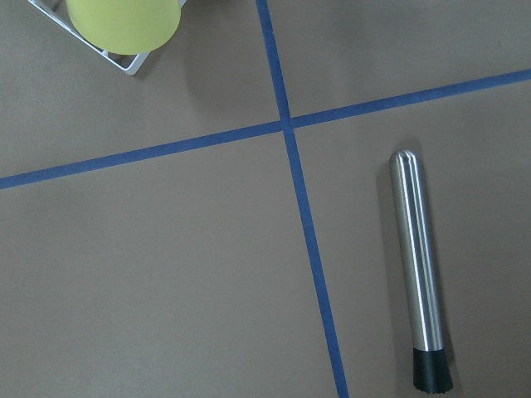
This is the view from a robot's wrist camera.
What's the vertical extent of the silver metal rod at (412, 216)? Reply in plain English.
It's 2.0cm tall.

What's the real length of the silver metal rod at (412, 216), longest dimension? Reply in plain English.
Maybe 17.6cm.

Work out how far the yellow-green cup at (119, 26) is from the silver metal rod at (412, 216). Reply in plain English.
~27.1cm

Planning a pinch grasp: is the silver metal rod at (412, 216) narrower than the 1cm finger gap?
No.

